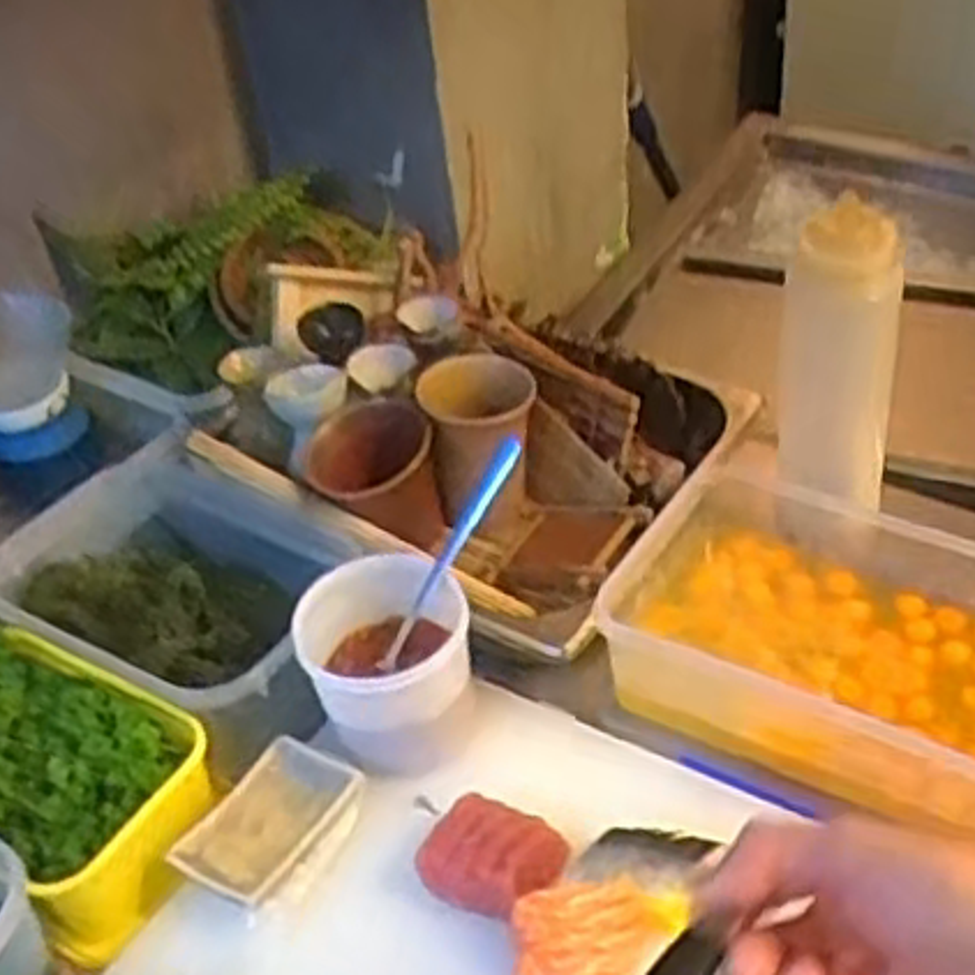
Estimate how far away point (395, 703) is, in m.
0.700
